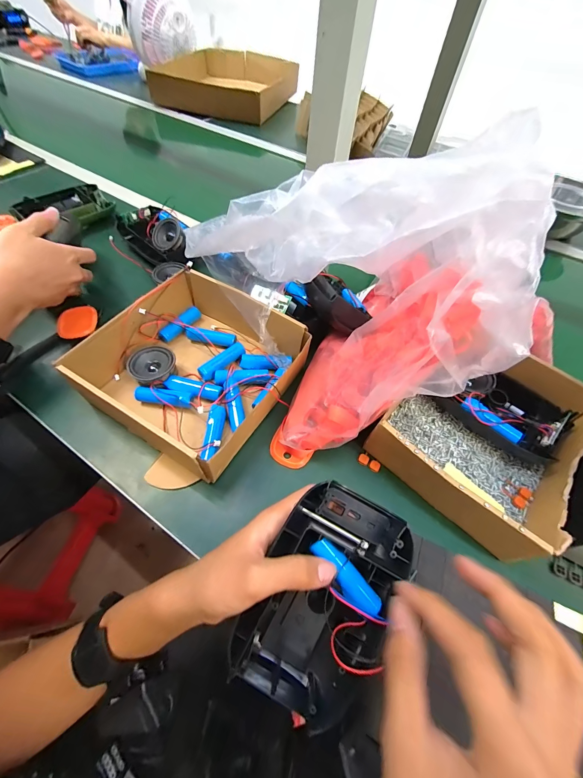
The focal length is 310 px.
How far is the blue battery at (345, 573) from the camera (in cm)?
23.7
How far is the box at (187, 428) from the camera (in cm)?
37.4
